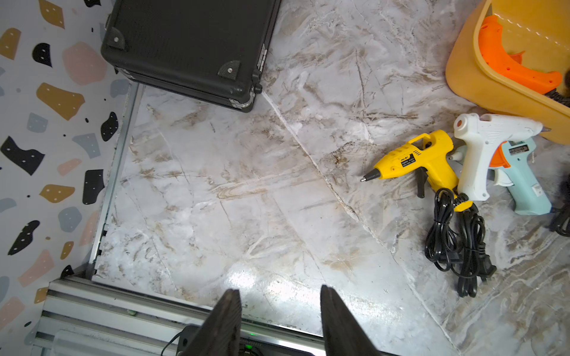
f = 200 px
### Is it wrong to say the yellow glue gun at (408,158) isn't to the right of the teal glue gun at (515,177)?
no

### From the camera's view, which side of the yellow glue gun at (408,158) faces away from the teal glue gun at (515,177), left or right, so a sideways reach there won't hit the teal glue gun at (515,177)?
left

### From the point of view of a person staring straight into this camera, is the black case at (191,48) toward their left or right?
right

